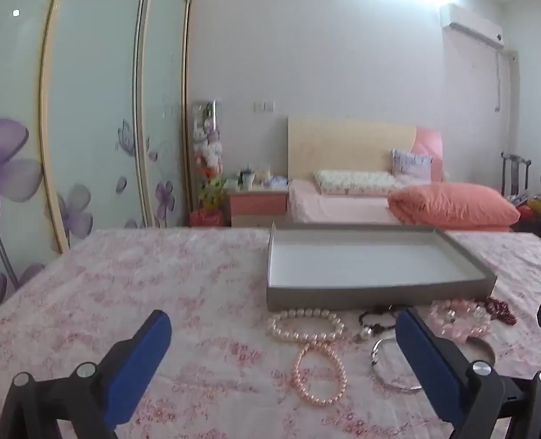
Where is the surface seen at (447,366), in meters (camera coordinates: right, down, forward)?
(0.054, 0.044, 0.061)

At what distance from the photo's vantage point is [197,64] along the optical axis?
80.67 inches

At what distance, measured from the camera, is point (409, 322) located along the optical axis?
9.2 cm

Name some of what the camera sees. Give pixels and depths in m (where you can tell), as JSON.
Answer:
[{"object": "white pearl bracelet", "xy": [306, 325]}, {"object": "grey tray", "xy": [374, 298], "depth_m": 0.286}, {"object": "pink pearl bracelet", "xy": [321, 373]}]

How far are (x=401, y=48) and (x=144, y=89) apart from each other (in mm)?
2195

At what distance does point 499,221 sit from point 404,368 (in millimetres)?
1429

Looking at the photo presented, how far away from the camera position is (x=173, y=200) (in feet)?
6.56

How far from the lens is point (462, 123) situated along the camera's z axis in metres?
2.15

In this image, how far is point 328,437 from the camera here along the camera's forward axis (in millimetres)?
148

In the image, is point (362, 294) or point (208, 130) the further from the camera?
point (208, 130)

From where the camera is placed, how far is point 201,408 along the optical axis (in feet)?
0.57

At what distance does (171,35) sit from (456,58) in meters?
2.67

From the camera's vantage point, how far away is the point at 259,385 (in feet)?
0.66

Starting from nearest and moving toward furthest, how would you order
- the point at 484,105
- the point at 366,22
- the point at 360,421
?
the point at 360,421 < the point at 366,22 < the point at 484,105

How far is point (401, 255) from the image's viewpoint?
0.42 metres

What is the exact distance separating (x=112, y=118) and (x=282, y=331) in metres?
1.35

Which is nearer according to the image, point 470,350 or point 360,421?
point 360,421

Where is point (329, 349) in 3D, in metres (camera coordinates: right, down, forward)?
(0.056, 0.124, 0.236)
